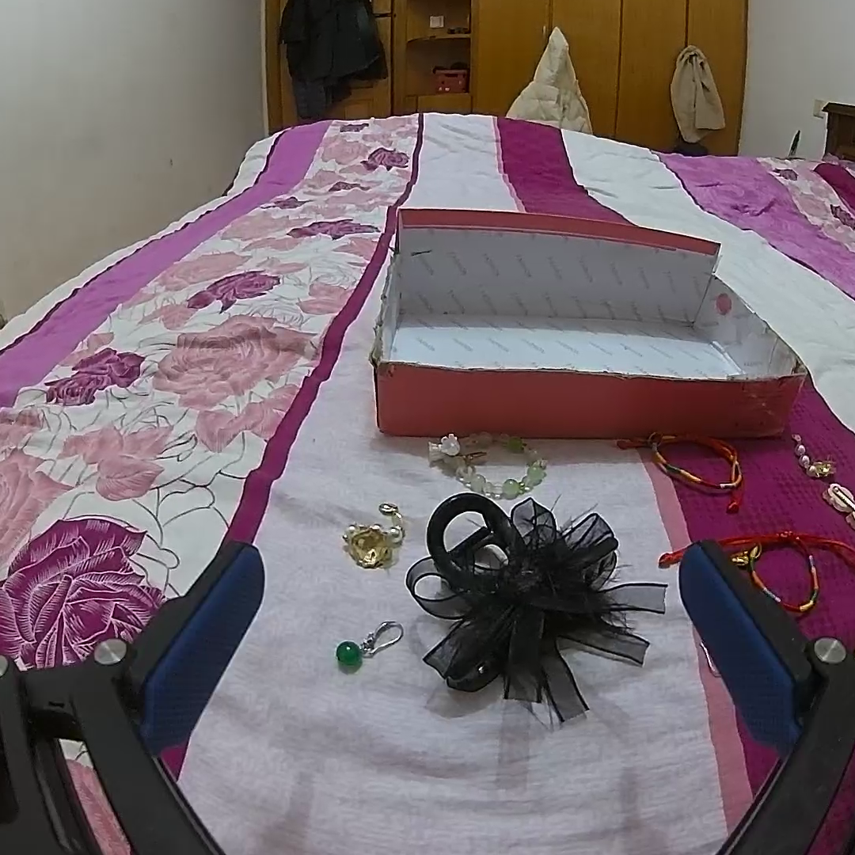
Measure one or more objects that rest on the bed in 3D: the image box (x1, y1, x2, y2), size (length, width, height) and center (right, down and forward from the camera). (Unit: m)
1. black ribbon hair tie: [405, 493, 666, 722], [0.103, 0.071, 0.034], [0.037, 0.066, 0.164] m

